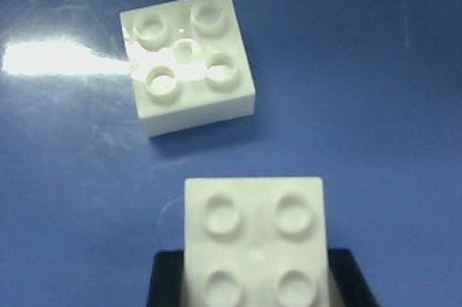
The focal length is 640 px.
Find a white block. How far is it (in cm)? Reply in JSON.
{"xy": [255, 248], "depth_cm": 14.2}
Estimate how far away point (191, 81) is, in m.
0.168
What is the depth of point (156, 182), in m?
0.179
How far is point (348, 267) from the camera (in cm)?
14.5
